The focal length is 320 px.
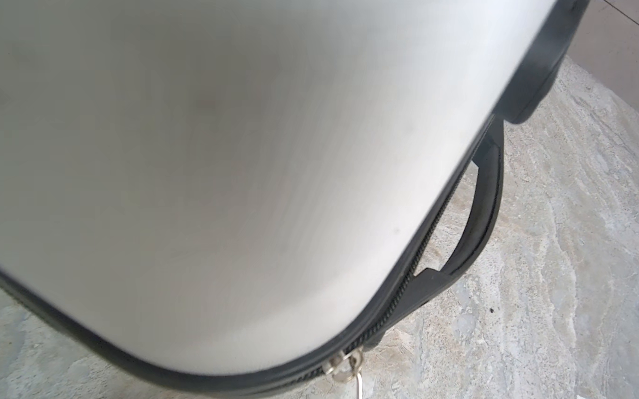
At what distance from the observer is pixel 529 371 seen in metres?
0.197

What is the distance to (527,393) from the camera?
189mm

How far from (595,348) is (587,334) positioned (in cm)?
1.0

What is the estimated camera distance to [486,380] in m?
0.191

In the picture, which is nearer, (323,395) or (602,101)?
(323,395)

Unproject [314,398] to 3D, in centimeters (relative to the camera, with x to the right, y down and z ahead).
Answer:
(-0.3, 11.1, 17.6)

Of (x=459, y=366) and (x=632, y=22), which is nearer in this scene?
(x=459, y=366)

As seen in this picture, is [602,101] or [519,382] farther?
[602,101]

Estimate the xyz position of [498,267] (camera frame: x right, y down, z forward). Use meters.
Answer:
(0.147, 0.052, 0.240)

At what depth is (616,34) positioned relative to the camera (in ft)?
1.533

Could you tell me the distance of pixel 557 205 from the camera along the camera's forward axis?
0.287m

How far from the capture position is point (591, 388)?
0.639 feet

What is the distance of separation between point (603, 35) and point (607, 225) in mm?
361

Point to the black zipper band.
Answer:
(228, 384)

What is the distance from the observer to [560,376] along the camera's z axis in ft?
0.647

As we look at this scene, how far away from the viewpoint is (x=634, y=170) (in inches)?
13.15

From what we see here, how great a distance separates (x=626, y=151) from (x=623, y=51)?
0.709 ft

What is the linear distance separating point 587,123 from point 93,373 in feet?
1.697
